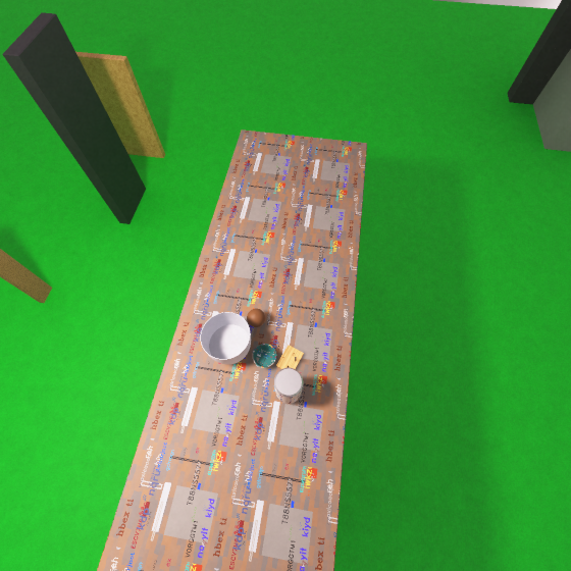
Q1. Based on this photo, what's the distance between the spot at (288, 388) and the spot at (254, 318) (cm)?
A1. 24.1 cm

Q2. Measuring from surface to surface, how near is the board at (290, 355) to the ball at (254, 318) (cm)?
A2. 9.7 cm

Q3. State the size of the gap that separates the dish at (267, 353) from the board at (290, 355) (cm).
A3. 1.1 cm

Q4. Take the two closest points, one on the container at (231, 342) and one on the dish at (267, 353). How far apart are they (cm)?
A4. 1.3 cm

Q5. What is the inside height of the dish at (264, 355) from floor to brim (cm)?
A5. 2.2 cm

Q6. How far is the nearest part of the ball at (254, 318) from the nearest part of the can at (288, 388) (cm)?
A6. 16.4 cm

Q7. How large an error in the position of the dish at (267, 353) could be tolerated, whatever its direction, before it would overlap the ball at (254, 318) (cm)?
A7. 5.5 cm

